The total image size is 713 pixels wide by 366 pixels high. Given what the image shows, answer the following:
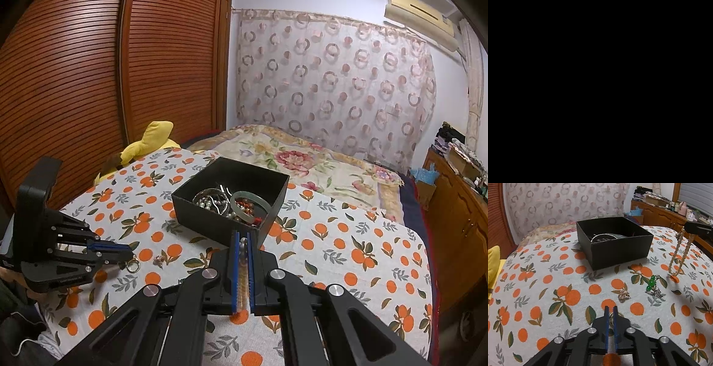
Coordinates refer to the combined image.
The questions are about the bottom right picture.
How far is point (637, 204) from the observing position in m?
1.743

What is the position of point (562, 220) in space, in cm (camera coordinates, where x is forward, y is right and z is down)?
(178.4, -74.2, -102.4)

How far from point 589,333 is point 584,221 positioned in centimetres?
24.5

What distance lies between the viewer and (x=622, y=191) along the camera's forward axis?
5.425ft

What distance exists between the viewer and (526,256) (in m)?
0.248

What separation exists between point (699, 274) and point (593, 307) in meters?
0.267

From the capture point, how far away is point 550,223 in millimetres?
1726

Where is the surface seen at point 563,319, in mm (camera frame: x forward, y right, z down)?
(132, -51, 60)

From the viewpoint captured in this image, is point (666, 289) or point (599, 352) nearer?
point (599, 352)

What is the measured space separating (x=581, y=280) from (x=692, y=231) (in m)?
0.195

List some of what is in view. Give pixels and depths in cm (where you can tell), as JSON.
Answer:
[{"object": "pearl necklace", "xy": [680, 254]}, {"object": "open black box", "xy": [620, 247], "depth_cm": 17.9}, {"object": "small pinkish brooch", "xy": [624, 294], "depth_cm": 15.9}, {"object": "silver chain", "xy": [655, 292]}, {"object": "orange-print tablecloth", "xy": [541, 286], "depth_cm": 17.4}]

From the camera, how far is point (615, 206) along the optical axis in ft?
6.116

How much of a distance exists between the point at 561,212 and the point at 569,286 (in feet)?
6.637

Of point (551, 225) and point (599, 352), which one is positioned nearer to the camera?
point (599, 352)

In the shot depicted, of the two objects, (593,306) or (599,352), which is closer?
(599,352)

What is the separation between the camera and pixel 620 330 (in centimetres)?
7.7

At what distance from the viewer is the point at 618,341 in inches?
2.60

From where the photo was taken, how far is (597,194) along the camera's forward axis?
5.326 feet
